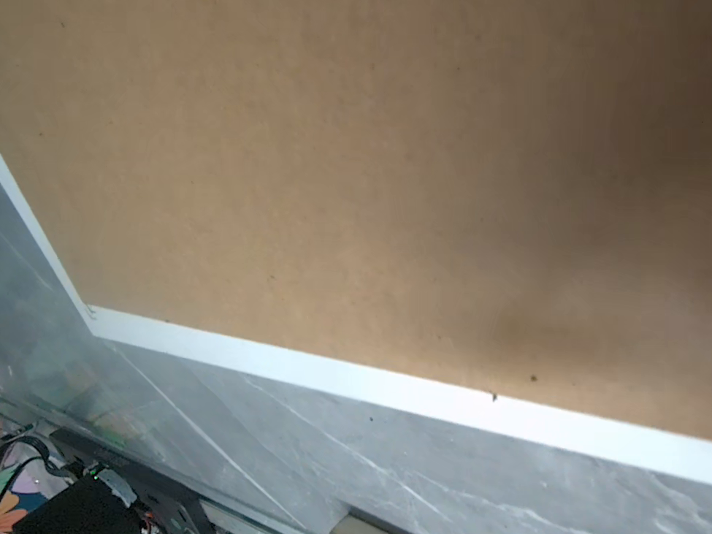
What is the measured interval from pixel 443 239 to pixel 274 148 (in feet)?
0.184

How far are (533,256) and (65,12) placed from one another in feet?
0.533

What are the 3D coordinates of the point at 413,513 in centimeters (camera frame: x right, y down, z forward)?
(2.6, 10.5, 21.6)

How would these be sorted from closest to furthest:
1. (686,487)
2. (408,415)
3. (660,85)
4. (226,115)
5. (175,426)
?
(660,85)
(686,487)
(226,115)
(408,415)
(175,426)

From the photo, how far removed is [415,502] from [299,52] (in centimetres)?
16.9

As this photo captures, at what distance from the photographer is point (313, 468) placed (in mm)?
258

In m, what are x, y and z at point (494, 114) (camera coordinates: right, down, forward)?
(0.031, -0.032, 0.107)

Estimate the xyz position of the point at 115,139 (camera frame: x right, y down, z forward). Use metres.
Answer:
(-0.078, -0.040, 0.209)

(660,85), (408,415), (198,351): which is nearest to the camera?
(660,85)

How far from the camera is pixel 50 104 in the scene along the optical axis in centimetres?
22.6

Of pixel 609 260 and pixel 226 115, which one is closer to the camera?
pixel 609 260

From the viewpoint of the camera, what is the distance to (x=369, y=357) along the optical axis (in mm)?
178

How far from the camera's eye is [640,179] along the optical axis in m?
0.093

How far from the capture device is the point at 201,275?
0.219 metres

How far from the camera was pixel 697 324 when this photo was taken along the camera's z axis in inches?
3.80

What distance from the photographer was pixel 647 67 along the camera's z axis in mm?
85

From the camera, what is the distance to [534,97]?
0.100 metres

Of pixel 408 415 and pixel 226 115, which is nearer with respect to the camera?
pixel 226 115

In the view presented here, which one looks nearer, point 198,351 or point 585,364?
point 585,364

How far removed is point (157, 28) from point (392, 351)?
0.356 ft

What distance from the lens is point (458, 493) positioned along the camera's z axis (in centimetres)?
18.8

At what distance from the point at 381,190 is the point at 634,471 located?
106 mm
